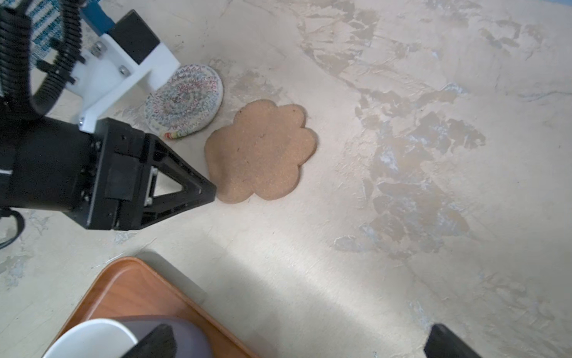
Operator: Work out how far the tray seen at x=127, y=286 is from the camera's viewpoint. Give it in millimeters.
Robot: 268
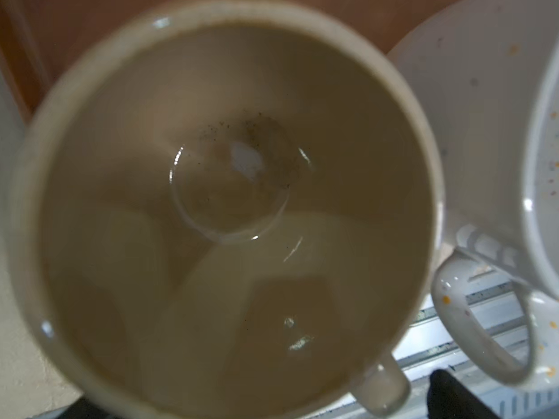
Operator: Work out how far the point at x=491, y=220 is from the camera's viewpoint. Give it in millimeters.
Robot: 73
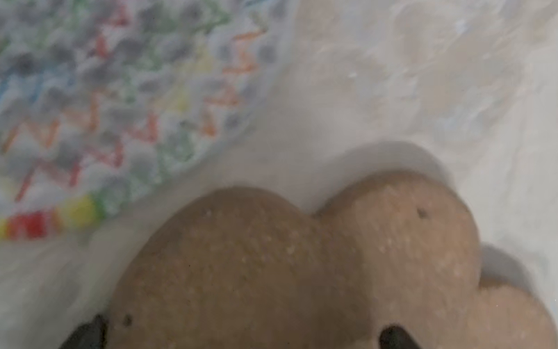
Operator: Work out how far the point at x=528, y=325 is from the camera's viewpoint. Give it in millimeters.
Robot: 123
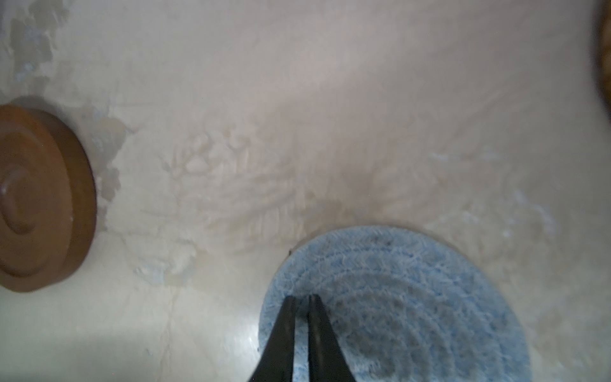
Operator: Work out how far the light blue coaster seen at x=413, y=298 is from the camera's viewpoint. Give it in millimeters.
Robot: 89
